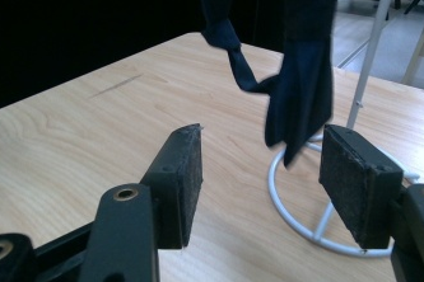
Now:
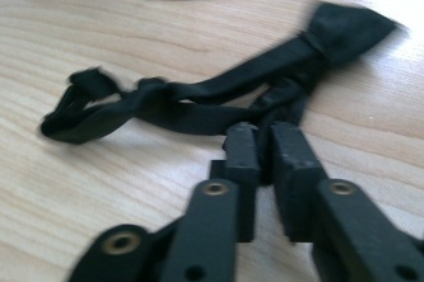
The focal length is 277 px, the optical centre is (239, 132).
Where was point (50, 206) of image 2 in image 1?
out of view
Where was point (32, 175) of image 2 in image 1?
out of view
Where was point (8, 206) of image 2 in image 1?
out of view
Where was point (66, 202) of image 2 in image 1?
out of view
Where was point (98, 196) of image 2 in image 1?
out of view
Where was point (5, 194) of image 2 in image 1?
out of view
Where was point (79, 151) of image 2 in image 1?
out of view
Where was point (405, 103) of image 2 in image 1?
out of view
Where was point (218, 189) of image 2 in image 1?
on the gripper
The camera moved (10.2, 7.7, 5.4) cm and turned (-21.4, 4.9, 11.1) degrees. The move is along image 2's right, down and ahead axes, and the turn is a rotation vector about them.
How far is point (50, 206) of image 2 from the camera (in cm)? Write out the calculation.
Same point in image 1: out of view, so can't triangulate
Depth by eye ≈ 11.1 cm
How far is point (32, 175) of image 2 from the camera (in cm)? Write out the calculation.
Same point in image 1: out of view, so can't triangulate
Depth by eye ≈ 11.8 cm
